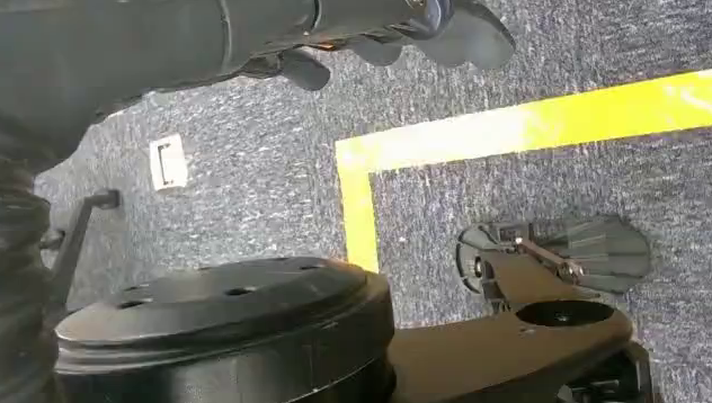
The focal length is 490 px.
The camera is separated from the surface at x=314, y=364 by 13.0 cm.
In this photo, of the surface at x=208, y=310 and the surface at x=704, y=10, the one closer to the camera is the surface at x=208, y=310.
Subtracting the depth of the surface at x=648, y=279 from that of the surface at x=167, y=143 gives 55.3 cm.
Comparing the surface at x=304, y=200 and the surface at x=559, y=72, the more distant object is the surface at x=304, y=200.
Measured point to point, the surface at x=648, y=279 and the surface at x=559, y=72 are 26.5 cm apart.
